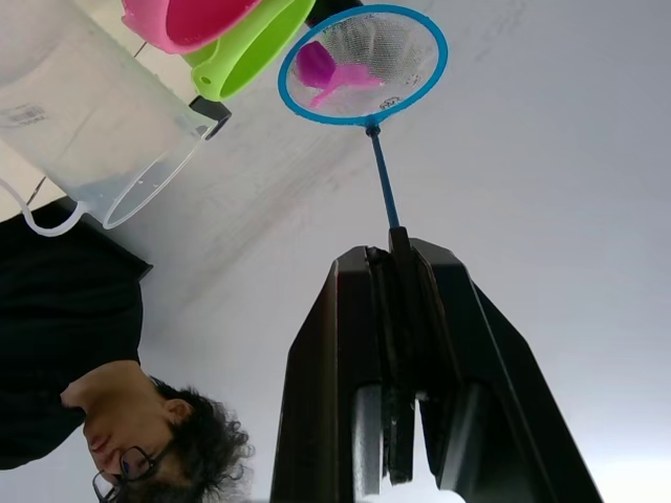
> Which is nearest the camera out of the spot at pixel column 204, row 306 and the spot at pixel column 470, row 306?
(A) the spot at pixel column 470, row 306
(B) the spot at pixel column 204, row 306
A
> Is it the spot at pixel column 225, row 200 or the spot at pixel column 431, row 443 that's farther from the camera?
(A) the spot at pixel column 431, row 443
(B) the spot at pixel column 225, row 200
B
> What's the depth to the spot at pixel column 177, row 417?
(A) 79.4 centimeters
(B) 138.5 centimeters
A
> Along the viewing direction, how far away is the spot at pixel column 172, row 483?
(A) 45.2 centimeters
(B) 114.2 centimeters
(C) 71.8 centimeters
C
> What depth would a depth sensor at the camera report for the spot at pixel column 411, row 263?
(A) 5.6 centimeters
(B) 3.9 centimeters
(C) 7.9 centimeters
C
